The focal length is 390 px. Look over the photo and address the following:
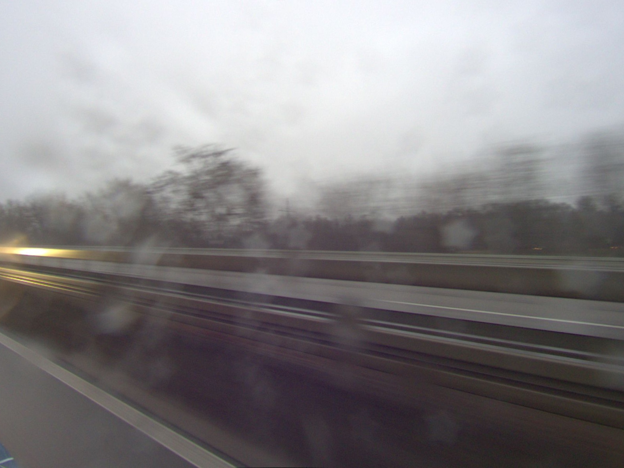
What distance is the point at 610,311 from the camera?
7.93 feet

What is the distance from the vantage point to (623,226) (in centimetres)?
1636

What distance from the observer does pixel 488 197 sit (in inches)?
767

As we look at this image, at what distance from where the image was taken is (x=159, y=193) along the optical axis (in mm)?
32733

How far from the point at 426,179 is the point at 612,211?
8143 mm

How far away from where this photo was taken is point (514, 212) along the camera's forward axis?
64.8 ft

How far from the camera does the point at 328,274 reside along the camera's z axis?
3511 millimetres

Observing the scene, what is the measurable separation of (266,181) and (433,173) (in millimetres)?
14631

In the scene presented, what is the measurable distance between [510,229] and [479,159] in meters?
4.14

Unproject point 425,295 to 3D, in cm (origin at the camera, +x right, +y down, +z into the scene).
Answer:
(85, 45, 301)

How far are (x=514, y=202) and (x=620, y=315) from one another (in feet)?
63.1

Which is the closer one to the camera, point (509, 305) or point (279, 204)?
point (509, 305)

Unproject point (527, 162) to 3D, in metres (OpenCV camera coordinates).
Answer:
(10.31, -3.32, 19.52)

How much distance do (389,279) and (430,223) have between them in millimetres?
19933

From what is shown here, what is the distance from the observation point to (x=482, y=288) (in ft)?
9.00

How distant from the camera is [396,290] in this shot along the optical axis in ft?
10.3

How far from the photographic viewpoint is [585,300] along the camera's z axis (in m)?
2.41

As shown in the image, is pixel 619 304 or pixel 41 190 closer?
pixel 619 304

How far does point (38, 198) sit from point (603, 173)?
65993 millimetres

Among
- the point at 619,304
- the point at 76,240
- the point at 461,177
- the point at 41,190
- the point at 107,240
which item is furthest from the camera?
the point at 41,190

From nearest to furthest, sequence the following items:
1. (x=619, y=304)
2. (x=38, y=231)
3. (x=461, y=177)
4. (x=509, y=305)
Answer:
(x=619, y=304) < (x=509, y=305) < (x=461, y=177) < (x=38, y=231)

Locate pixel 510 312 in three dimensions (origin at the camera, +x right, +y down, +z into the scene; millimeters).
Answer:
(1345, 520, 2771)
